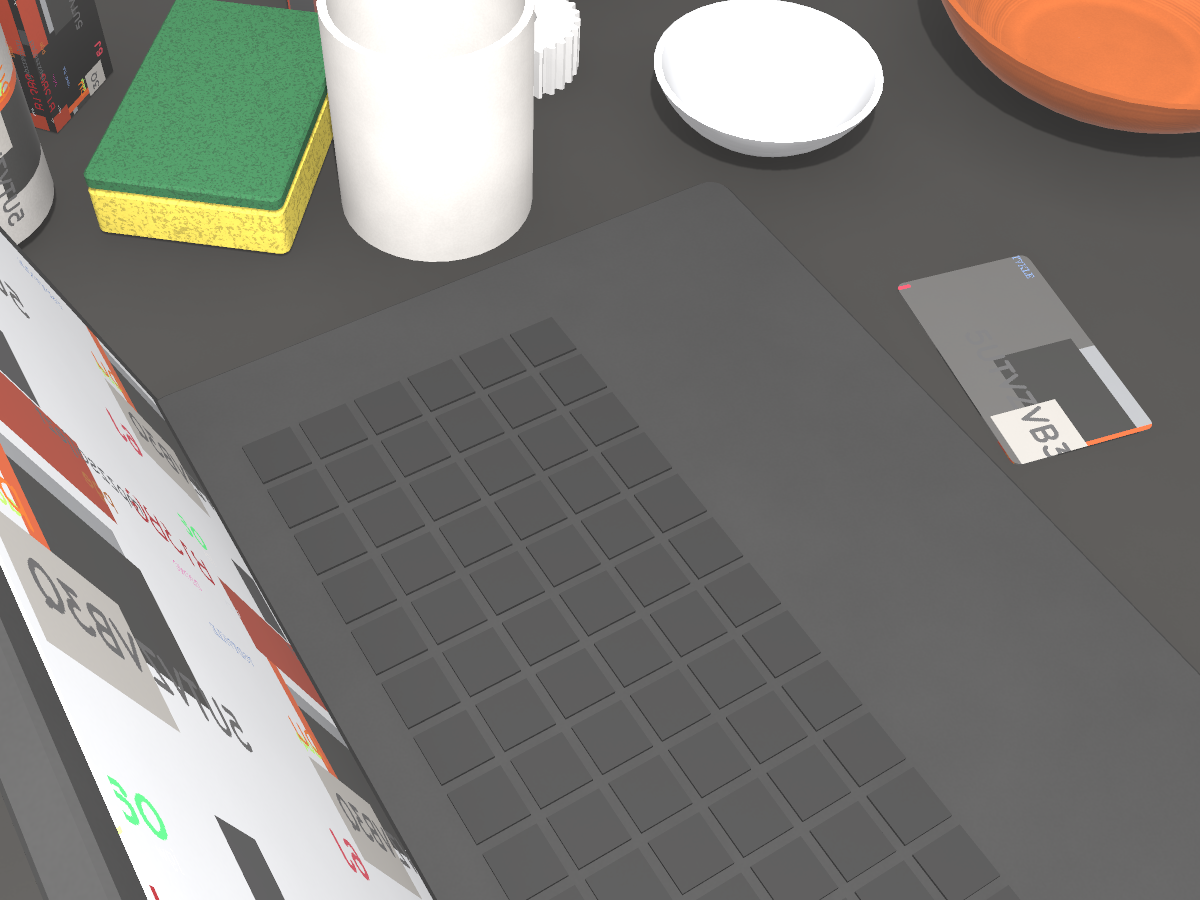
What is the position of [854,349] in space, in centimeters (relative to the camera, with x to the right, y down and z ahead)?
(8.5, -3.4, 48.1)

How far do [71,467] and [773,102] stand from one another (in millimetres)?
370

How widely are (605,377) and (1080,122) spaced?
24.7 cm

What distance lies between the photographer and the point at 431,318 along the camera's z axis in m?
0.480

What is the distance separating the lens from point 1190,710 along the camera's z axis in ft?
1.318

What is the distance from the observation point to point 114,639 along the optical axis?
227 millimetres

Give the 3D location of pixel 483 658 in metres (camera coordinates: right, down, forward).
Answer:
(-0.032, 0.058, 0.401)

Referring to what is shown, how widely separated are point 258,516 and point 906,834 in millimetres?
206

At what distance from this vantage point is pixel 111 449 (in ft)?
1.068

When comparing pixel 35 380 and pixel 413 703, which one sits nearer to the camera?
pixel 35 380

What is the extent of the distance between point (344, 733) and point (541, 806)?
0.187ft

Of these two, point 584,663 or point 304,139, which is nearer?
point 584,663

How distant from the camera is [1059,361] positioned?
497 millimetres

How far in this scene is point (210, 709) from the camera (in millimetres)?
258

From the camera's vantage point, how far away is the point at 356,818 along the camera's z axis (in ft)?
1.060

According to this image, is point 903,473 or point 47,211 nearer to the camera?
point 903,473

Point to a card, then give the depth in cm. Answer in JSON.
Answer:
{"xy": [1023, 360], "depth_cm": 49.6}

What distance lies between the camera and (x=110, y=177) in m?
0.493
